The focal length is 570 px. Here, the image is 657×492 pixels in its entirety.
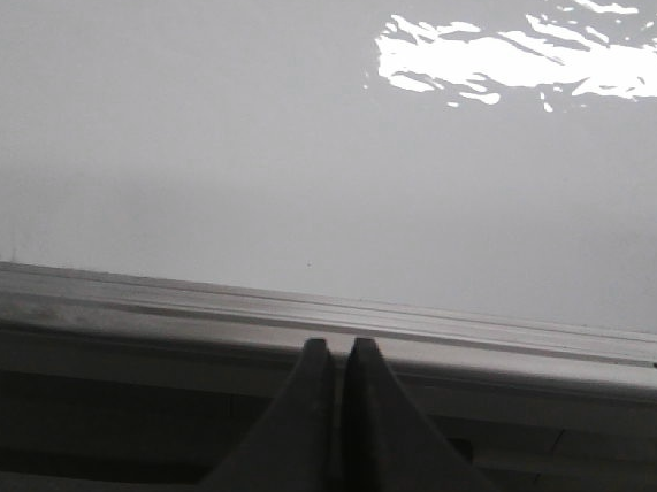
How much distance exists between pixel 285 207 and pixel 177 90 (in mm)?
55

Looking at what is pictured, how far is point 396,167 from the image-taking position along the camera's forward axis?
0.633 feet

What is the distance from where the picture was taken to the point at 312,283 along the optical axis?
0.19 metres

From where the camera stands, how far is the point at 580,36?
19.8 cm

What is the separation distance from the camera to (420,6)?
19.8 cm

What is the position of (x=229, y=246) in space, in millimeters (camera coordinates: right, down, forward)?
(-33, 0, 190)

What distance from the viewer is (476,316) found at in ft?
0.62

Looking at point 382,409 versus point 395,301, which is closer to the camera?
point 382,409

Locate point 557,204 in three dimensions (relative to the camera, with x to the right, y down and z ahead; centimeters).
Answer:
(7.8, -1.4, 19.2)

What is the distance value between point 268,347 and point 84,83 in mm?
110

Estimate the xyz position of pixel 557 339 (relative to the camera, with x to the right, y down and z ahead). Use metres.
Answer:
(0.074, 0.030, 0.185)

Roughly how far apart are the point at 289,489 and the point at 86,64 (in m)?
0.17

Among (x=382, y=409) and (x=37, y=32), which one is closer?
(x=382, y=409)

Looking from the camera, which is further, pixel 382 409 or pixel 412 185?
pixel 412 185

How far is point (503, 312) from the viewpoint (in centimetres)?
18.9

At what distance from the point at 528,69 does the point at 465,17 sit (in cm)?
2.9

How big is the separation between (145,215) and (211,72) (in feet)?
0.18

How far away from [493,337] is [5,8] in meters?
0.20

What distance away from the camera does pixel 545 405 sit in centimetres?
18.5

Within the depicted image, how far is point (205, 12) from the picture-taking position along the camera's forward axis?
19.7 cm

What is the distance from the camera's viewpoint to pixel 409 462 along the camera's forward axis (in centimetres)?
7.3
